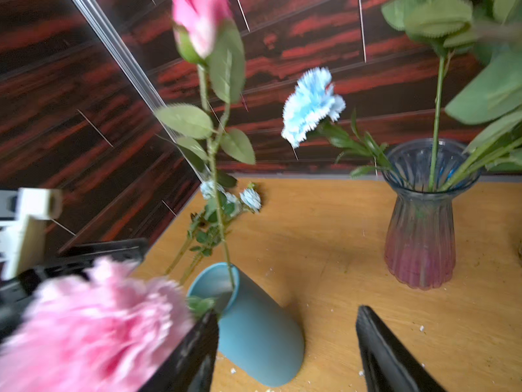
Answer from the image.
### Slicing the image top to bottom at a point between the blue vase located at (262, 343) and the pink bloom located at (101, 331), would the blue vase be in the left or right half?
right

### After turning the image a quarter turn counterclockwise, would the pink bloom sit below or above the blue vase?
below

### Using a heat-style depth colormap where near is light and far is dark, would the pink bloom or the blue vase be the darker patch? Answer the pink bloom or the blue vase.
the blue vase

